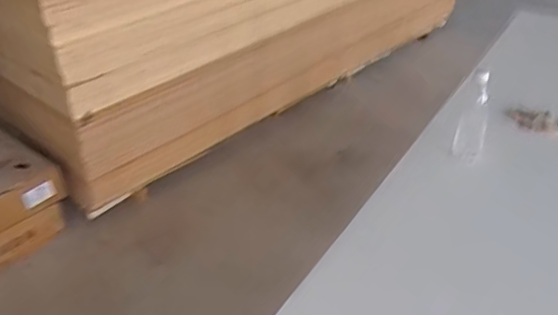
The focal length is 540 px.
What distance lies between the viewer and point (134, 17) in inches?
70.80

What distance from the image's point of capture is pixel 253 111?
2.333m

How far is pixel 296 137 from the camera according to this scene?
7.568 ft

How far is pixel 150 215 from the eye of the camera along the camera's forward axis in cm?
198.0

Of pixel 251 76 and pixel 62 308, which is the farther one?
pixel 251 76

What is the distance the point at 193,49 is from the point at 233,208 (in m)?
0.606

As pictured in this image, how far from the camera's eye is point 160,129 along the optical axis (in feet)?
6.545

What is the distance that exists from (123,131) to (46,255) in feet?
1.566

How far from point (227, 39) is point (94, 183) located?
2.456 ft

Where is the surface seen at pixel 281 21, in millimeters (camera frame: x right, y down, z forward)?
(12, -584, 2347)

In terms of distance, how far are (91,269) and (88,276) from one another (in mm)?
25

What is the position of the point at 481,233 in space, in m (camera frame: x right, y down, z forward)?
(0.412, 0.155, 1.110)

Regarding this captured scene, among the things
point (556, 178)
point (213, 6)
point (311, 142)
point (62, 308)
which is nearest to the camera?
point (556, 178)

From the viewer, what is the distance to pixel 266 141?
2225 mm

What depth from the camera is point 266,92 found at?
236.9cm

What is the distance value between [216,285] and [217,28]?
964 millimetres

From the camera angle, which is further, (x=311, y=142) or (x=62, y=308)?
(x=311, y=142)

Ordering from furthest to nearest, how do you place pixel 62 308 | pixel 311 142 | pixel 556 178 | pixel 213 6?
pixel 311 142
pixel 213 6
pixel 62 308
pixel 556 178

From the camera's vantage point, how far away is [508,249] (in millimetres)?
1080

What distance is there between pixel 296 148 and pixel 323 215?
327 mm

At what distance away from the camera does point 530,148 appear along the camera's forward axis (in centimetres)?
137.9

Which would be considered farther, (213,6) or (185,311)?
(213,6)

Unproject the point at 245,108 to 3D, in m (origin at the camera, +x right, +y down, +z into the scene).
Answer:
(-0.140, -0.206, 2.285)
